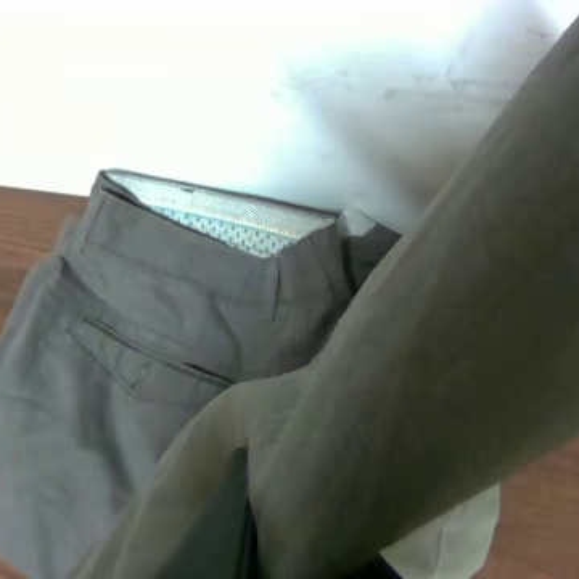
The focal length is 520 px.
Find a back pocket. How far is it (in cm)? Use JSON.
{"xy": [164, 380], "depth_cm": 35.3}
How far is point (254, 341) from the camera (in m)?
0.350
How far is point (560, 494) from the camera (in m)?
0.318
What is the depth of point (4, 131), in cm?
38.1
